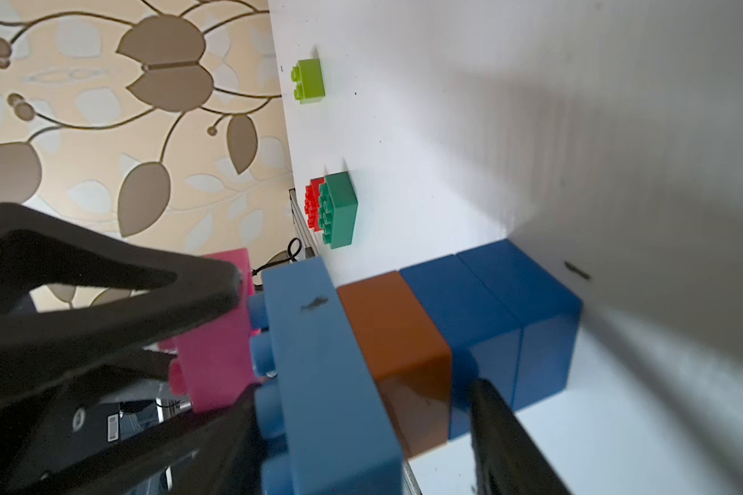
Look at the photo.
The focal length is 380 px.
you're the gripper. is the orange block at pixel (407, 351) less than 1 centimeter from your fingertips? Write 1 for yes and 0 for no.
0
